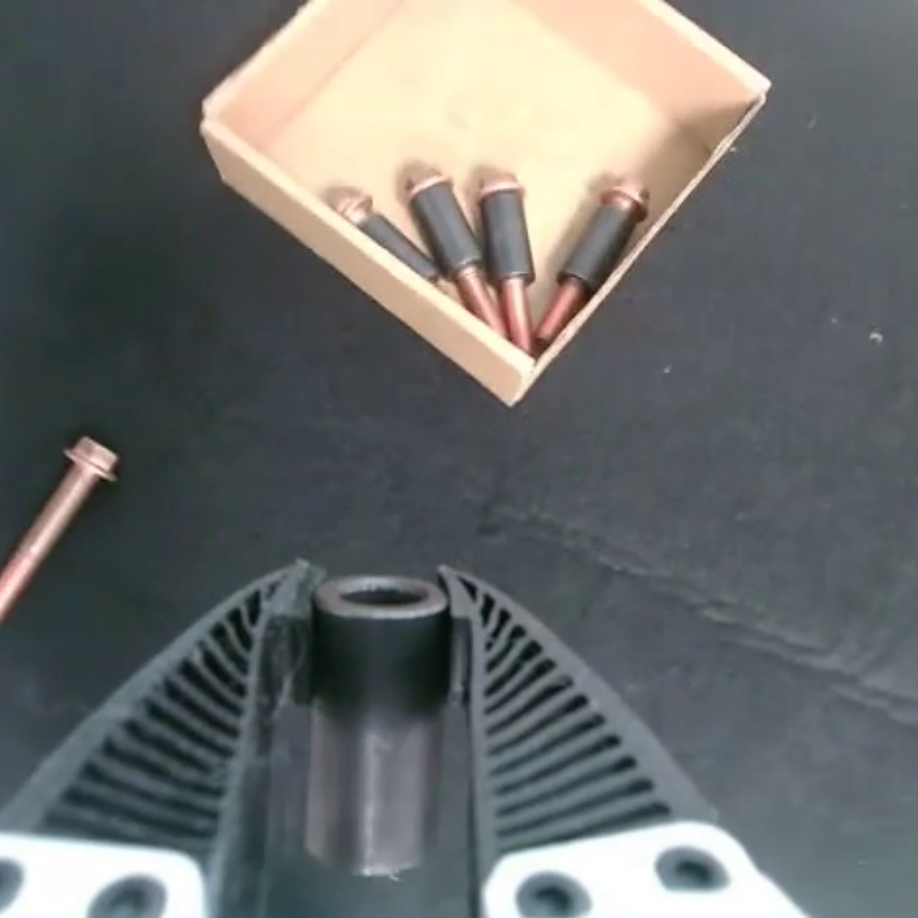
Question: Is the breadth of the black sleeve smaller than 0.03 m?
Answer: yes

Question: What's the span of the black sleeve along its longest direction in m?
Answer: 0.043 m

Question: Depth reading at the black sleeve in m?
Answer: 0.125 m

